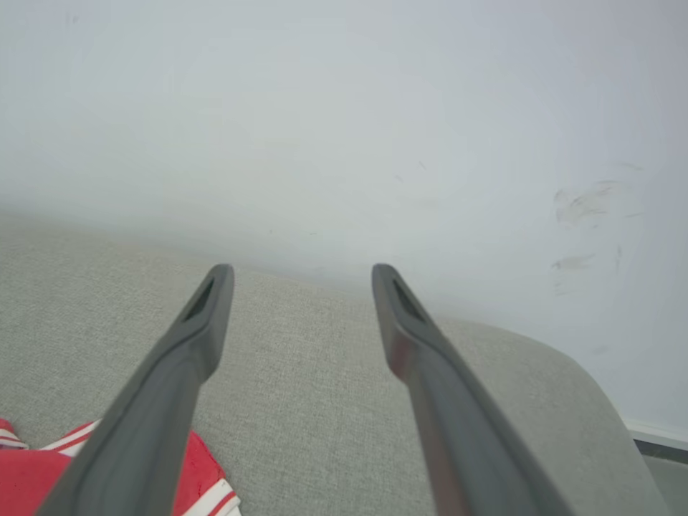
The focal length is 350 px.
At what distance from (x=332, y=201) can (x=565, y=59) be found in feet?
1.05

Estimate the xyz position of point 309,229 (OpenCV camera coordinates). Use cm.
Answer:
(-5.5, -4.6, 55.8)

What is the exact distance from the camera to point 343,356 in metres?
0.33

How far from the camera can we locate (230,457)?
23.3 centimetres

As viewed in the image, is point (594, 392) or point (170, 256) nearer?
point (594, 392)

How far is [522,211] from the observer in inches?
19.60

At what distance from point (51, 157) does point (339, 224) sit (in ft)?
1.76

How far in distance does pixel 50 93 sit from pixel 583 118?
762 mm

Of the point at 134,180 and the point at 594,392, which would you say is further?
the point at 134,180

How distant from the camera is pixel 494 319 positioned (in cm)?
59.7

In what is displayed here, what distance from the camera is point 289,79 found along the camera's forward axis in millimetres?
448

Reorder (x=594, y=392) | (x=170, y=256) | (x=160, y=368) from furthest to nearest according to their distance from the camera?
(x=170, y=256)
(x=594, y=392)
(x=160, y=368)

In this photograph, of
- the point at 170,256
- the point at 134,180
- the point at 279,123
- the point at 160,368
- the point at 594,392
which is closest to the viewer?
the point at 160,368

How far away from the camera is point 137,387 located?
0.210 ft

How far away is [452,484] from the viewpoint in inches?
2.38

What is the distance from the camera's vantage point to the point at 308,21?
0.41 metres

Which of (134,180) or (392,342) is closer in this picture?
(392,342)

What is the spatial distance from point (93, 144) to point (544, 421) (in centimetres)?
71.6

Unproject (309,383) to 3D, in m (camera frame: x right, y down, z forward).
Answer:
(-0.030, 0.107, 0.296)

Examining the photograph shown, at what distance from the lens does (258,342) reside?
324mm

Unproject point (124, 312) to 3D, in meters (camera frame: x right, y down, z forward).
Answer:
(-0.217, 0.055, 0.319)

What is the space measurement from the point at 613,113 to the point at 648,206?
0.440ft

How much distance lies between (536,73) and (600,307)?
0.36 metres
